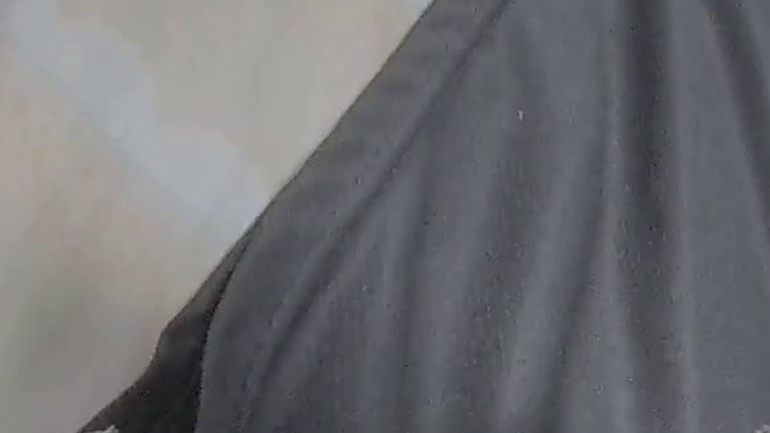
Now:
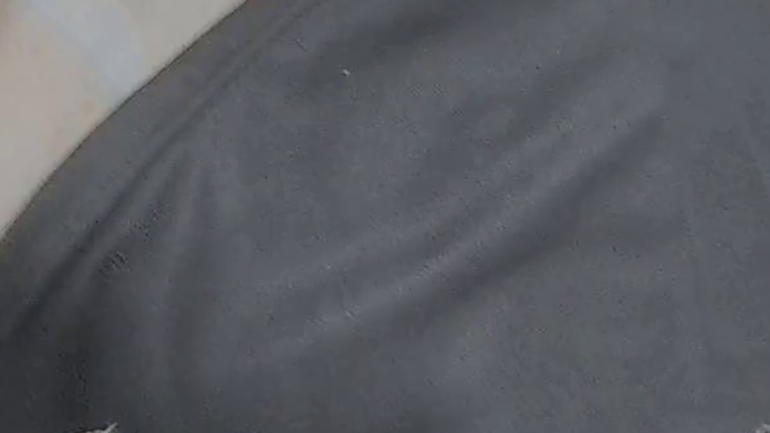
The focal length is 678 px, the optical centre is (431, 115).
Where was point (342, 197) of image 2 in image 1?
[410, 274]
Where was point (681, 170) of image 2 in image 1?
out of view
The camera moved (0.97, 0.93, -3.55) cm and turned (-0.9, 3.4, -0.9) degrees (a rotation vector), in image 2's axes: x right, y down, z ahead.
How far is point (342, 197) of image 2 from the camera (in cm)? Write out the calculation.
In image 1: (410, 274)
Lens distortion: small
With the camera's turn undone = (410, 274) rotated by (0.9, -3.4, 0.9) degrees = (367, 263)
Shift in y = 263 - 197 = 66 px
Pixels from centre = 263 - 115 = 148 px
Depth = (focal length × move down - pixels from centre × move ahead) / shift = (678 × 0.93 - 148 × (-3.55)) / 66 = (630.54 - (-525.4)) / 66 = 1155.94 / 66 = 17.5 cm
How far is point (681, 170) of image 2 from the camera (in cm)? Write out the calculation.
In image 1: out of view, so can't triangulate
Depth by eye ≈ 26.8 cm
